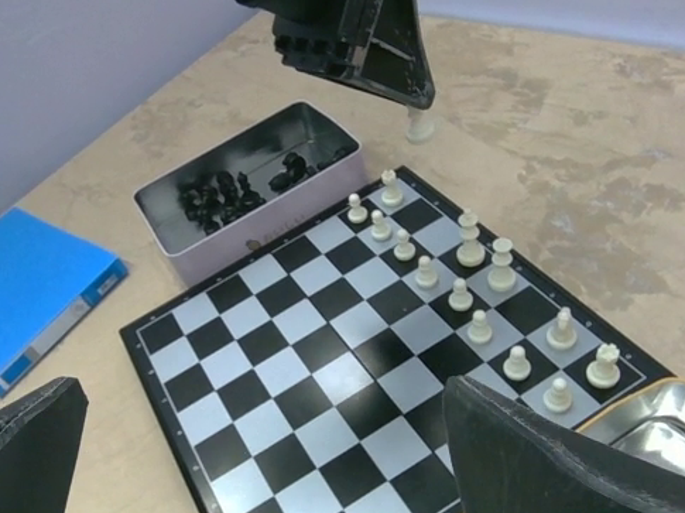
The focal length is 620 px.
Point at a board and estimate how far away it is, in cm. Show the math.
Location: (295, 359)
Opposite edges: (194, 496), (544, 275)
Size in the image = sqrt((544 - 194)^2 + (496 - 275)^2) = 414 px
Actual size: about 27.9 cm
Distance = focal length * actual size / size in the image = 620 * 27.9 / 414 = 41.8 cm
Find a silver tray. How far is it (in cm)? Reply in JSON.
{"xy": [667, 426], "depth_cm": 33.7}
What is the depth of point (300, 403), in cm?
41.4
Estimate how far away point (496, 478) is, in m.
0.116
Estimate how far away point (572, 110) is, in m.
0.538
